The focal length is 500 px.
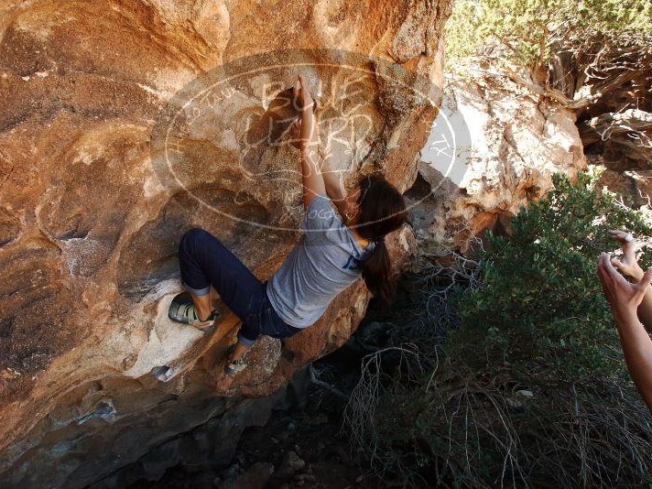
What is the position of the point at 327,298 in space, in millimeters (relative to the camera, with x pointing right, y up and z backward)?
(6, -263, -2460)

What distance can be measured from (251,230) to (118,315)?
764 millimetres

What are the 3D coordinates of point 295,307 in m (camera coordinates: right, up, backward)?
(-0.15, -0.30, -2.41)

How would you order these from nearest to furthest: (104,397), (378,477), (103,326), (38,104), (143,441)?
(38,104)
(103,326)
(104,397)
(143,441)
(378,477)

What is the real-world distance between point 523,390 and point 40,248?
11.3 feet

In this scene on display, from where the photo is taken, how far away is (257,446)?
4507mm

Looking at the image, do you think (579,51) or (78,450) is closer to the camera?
(78,450)

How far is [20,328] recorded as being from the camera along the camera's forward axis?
184cm

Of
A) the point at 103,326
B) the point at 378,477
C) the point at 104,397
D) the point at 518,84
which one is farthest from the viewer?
the point at 518,84

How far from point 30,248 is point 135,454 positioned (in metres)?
2.36

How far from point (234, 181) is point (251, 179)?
85mm

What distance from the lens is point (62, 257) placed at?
1.87 m

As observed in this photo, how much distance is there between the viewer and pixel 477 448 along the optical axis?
11.0 feet

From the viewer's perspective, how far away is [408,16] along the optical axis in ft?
7.91

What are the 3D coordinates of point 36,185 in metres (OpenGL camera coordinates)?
(-1.00, 0.20, -1.70)

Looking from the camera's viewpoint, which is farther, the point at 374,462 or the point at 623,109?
the point at 623,109

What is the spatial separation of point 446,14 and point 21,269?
231 cm

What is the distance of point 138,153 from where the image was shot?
77.8 inches

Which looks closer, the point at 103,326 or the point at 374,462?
the point at 103,326

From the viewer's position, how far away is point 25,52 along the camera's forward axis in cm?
159

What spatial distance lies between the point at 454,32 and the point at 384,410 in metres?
4.36

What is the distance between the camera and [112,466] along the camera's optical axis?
11.4 ft

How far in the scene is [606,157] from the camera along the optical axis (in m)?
6.98
